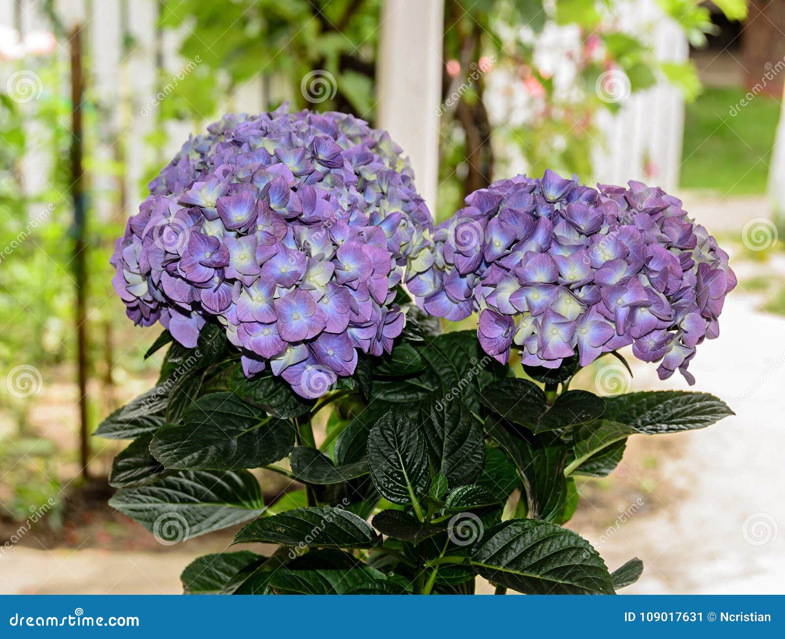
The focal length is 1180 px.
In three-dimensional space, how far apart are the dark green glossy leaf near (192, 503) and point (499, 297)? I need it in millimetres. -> 233 mm.
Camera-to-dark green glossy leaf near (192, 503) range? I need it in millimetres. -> 699 mm.
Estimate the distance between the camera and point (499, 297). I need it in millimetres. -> 599 mm.
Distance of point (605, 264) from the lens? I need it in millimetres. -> 577 mm.
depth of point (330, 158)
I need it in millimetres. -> 630 mm.
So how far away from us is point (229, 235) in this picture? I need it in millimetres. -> 585 mm.
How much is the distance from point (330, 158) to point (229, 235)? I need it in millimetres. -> 79 mm.
